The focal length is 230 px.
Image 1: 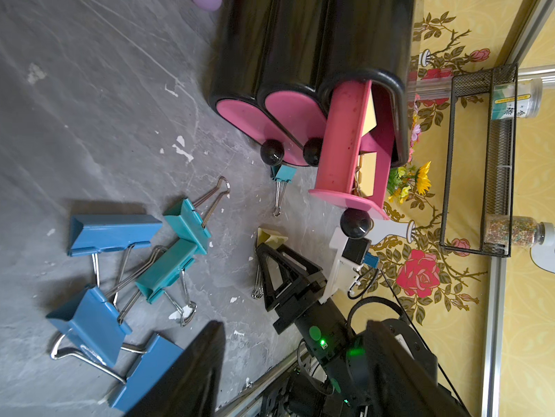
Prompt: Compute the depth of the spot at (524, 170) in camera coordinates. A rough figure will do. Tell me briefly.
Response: Close to 0.57 metres.

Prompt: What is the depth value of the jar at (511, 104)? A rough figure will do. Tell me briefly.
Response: The camera is 0.52 metres from the jar at (511, 104).

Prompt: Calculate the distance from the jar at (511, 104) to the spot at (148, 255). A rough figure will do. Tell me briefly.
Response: Estimated: 0.79 metres.

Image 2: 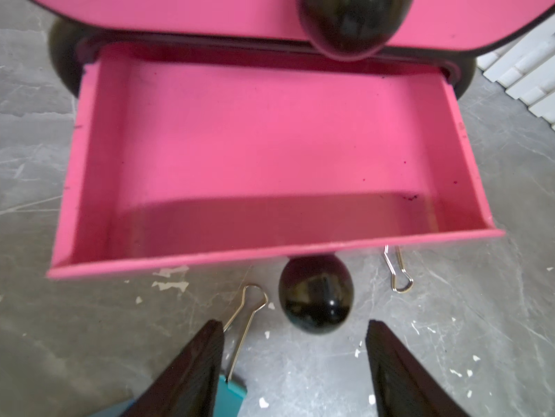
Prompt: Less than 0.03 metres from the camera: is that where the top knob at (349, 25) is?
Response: no

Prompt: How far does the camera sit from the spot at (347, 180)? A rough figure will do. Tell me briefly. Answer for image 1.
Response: 0.15 metres or so.

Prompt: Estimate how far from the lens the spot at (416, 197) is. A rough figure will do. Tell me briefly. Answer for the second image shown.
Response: 0.13 metres or so.

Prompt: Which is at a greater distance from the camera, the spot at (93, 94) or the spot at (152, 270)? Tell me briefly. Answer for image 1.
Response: That would be the spot at (152, 270).

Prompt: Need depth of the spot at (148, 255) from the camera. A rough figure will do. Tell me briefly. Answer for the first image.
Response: It's 0.21 metres away.

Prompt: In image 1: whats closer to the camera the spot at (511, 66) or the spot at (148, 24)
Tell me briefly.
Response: I'd say the spot at (148, 24).

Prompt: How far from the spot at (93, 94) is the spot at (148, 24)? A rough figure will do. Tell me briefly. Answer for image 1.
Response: They're about 0.07 metres apart.

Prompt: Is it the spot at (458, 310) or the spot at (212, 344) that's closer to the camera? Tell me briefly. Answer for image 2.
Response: The spot at (212, 344), I think.

